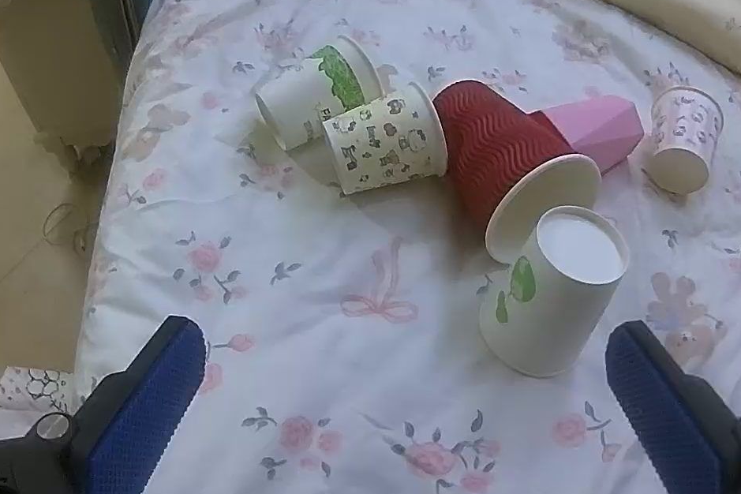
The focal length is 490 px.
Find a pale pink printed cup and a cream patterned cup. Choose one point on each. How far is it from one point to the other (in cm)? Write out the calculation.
Pale pink printed cup: pixel (685, 141), depth ≈ 33.1 cm
Cream patterned cup: pixel (386, 145), depth ≈ 31.0 cm
Gap across the image ≈ 22.9 cm
Depth gap = 33.1 - 31.0 = 2.1 cm
Distance = √(gap across the image² + depth gap²) = √(22.9² + 2.1²) = 23.0 cm
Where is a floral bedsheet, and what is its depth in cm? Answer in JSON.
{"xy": [368, 468], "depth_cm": 21.4}
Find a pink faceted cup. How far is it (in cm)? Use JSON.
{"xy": [599, 132], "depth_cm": 33.1}
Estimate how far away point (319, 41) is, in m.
0.46
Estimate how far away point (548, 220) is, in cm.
24.1
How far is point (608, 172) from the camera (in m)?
0.37
